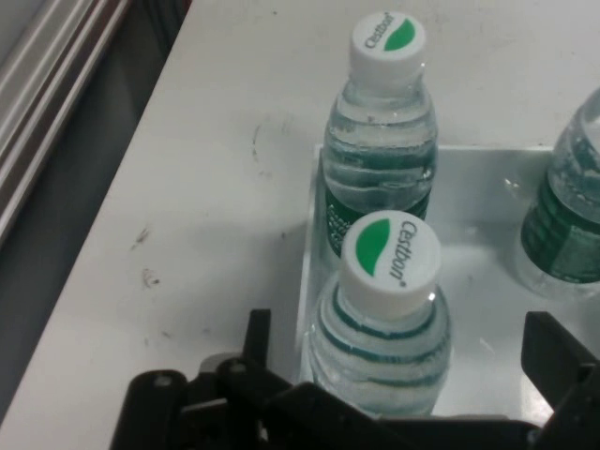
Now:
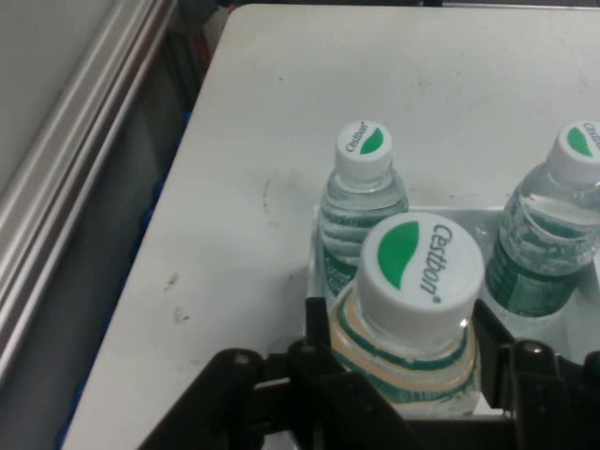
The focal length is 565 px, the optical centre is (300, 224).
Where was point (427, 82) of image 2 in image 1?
[445, 18]
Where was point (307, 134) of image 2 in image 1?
[305, 74]
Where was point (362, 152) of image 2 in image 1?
[387, 48]
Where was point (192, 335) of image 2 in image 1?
[164, 301]
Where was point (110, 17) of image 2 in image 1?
out of view
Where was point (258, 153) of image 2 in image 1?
[247, 94]
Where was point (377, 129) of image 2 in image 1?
[407, 21]
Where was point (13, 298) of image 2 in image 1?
out of view
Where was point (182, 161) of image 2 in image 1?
[157, 102]
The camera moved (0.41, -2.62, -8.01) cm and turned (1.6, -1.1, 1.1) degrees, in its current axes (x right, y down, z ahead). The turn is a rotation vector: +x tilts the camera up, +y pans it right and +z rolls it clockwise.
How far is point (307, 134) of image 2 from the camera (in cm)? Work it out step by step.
Same point in image 1: (305, 74)
Lens distortion: small
Without the rotation = (305, 74) rotated by (-1.6, 1.1, -1.1) degrees = (313, 91)
Parallax in y = 91 − 134 = -43 px
Pixels from centre = 91 − 224 = -133 px
Depth = (focal length × move down − pixels from centre × move ahead) / parallax = (565 × (-2.62) − (-133) × (-8.01)) / (-43) = (-1480.3 − 1065.33) / (-43) = -2545.63 / (-43) = 59.2 cm
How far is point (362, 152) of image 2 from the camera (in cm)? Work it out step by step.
Same point in image 1: (387, 48)
Lens distortion: small
Without the rotation = (387, 48) rotated by (-1.6, 1.1, -1.1) degrees = (394, 63)
Parallax in y = 63 − 152 = -89 px
Pixels from centre = 63 − 224 = -161 px
Depth = (focal length × move down − pixels from centre × move ahead) / parallax = (565 × (-2.62) − (-161) × (-8.01)) / (-89) = (-1480.3 − 1289.61) / (-89) = -2769.91 / (-89) = 31.1 cm
